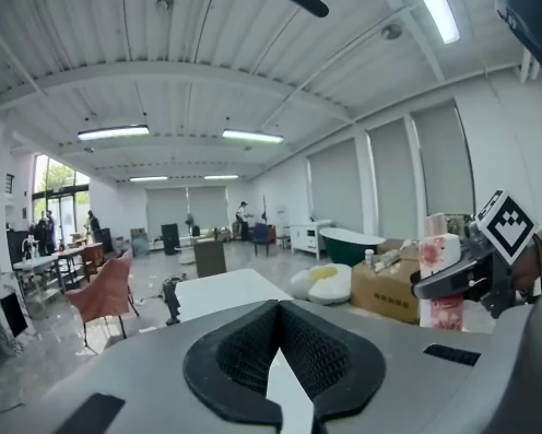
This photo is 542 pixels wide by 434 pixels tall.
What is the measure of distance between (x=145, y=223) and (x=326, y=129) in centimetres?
599.1

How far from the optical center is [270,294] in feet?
3.745

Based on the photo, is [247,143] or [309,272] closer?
[309,272]

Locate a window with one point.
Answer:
(49, 177)

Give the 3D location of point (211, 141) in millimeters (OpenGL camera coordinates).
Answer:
(-1321, 1675, -3384)

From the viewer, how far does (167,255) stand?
478.5 cm

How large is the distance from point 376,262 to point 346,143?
2.651 meters

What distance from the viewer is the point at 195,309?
0.965 m

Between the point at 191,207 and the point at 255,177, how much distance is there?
2.414m

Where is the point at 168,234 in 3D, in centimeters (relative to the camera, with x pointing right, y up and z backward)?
(-337.0, -56.8, -495.4)

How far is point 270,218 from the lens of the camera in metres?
5.677

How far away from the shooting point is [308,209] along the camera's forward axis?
4.271m

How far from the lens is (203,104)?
7.314ft

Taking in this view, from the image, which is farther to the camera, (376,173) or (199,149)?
(199,149)

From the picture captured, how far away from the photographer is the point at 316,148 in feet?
12.611

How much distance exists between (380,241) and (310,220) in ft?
6.501

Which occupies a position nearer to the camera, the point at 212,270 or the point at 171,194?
the point at 212,270

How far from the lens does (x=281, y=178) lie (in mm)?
5042
